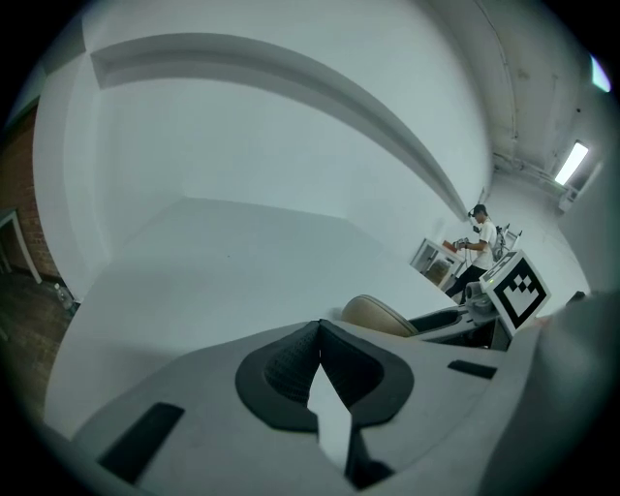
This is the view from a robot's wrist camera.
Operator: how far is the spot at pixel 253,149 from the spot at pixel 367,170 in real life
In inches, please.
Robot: 28.5 inches
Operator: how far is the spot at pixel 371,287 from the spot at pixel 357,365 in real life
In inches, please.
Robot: 14.5 inches
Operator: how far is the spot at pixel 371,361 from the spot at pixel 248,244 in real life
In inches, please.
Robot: 16.2 inches
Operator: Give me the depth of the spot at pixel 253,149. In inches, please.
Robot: 23.5 inches
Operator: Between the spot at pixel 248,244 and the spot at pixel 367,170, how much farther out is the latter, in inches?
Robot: 19.7 inches
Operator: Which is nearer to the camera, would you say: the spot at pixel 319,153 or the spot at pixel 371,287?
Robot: the spot at pixel 371,287
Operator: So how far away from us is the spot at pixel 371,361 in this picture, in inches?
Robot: 2.2 inches
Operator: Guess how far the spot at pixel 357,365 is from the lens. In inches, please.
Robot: 2.5 inches
